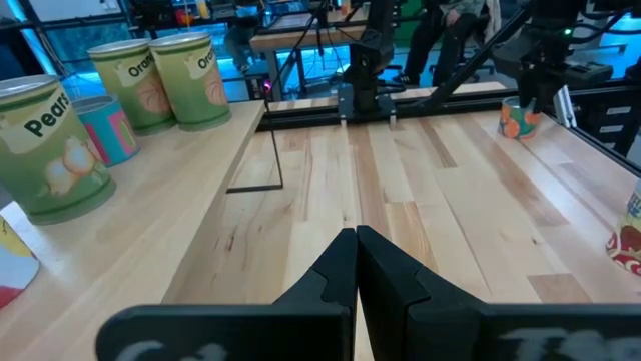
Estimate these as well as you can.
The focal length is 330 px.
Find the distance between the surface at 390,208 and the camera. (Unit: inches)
Around 18.3in.
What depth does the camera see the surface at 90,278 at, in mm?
I'd estimate 200mm.
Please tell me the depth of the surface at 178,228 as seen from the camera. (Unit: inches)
9.2in, roughly.
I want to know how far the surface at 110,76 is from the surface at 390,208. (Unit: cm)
Straight line: 38.1cm.
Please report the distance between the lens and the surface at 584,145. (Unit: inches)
It's about 21.7in away.
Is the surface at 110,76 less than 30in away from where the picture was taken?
Yes
